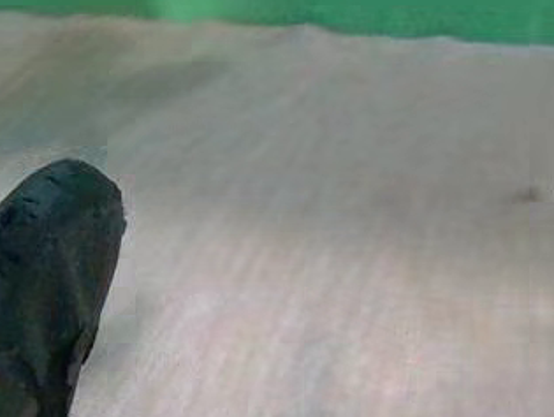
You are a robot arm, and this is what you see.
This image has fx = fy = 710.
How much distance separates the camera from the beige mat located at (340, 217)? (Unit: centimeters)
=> Approximately 30.8 cm
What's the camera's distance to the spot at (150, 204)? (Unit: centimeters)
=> Approximately 32.1 cm
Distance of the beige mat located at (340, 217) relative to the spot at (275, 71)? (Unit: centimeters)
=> Approximately 13.8 cm
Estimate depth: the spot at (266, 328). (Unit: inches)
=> Approximately 10.2 in
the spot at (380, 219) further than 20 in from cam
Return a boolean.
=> False
